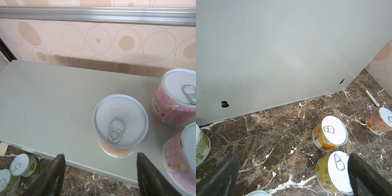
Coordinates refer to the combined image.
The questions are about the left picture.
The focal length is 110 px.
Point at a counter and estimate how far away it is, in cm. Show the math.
Pixel: (28, 102)
Edge pixels: (69, 164), (88, 69)
Size in the image = sqrt((88 - 69)^2 + (164 - 69)^2) = 97 px
True size ≈ 21.0 cm
Depth = focal length * true size / size in the image = 110 * 21.0 / 97 = 23.8 cm
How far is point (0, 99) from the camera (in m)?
0.27
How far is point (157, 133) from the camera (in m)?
0.20
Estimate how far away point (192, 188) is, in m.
0.13
